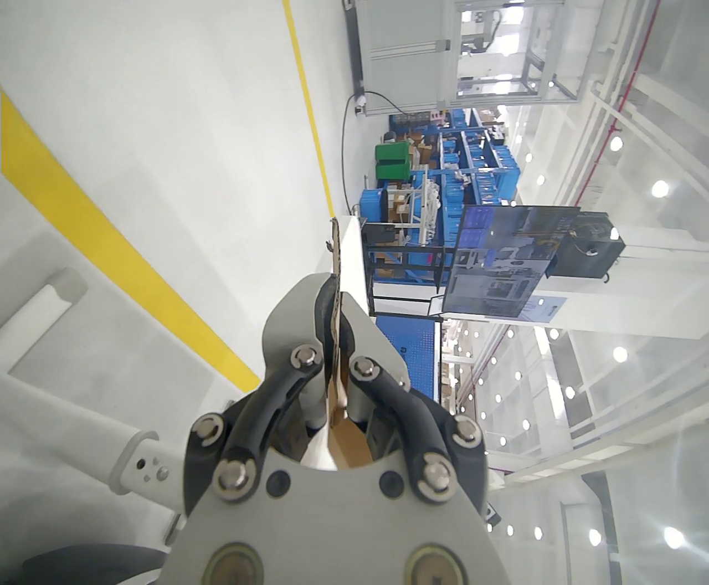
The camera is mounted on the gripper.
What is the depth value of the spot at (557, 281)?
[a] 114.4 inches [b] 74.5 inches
[a]
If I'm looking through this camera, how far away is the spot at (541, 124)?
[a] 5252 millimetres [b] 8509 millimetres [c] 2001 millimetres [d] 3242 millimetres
[a]
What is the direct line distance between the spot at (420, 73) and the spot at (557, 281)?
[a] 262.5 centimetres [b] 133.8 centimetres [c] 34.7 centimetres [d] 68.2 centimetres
[a]
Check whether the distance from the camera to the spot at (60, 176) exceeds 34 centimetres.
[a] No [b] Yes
[b]
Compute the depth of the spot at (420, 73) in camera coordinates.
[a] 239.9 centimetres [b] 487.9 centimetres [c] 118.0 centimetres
[a]
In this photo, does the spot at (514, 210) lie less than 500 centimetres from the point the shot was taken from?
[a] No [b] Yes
[b]
